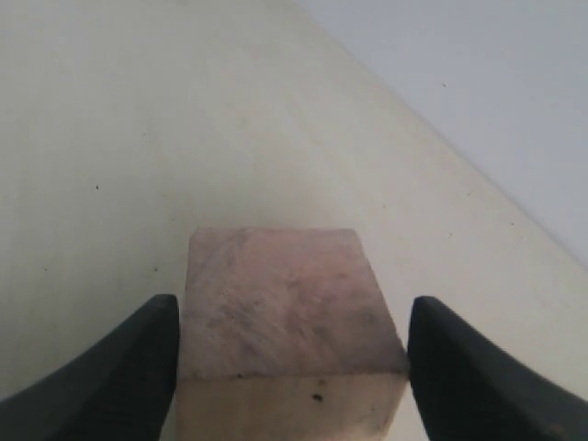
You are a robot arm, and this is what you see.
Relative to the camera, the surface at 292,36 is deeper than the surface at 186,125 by 156 mm.
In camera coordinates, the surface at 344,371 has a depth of 81 mm.
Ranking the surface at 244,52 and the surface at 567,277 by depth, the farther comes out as the surface at 244,52.
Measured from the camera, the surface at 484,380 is 82 mm away.
